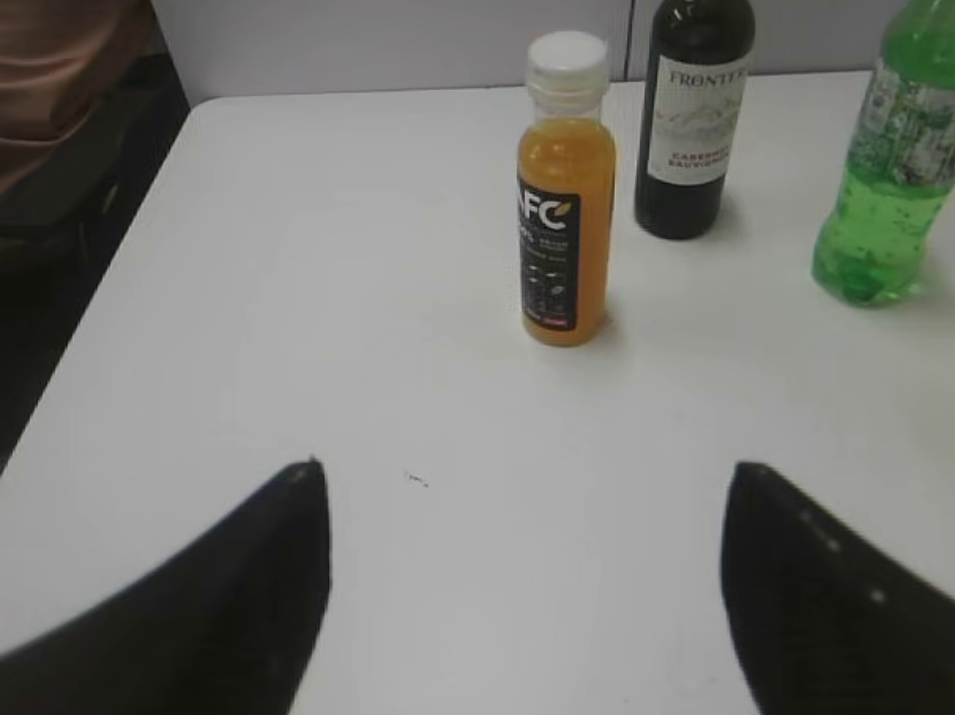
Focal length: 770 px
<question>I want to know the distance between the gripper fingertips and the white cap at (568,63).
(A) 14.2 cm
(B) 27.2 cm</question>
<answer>B</answer>
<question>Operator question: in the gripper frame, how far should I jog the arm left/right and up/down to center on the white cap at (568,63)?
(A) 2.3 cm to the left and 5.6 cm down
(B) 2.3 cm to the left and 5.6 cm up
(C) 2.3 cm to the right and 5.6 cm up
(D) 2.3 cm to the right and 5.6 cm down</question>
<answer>C</answer>
